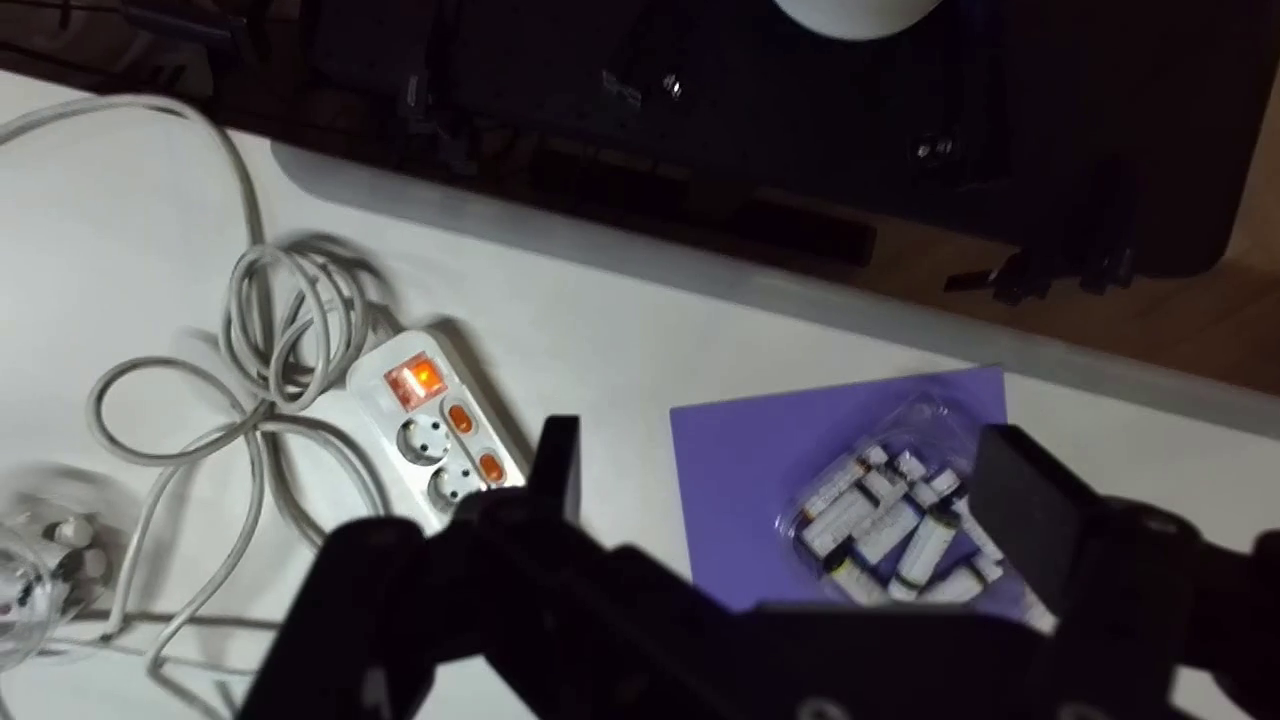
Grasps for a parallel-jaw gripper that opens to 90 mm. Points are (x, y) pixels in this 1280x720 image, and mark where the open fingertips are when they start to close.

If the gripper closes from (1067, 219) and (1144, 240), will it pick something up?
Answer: Yes

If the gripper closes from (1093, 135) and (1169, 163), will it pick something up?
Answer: No

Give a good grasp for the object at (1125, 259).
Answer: [[1069, 228], [1140, 228]]

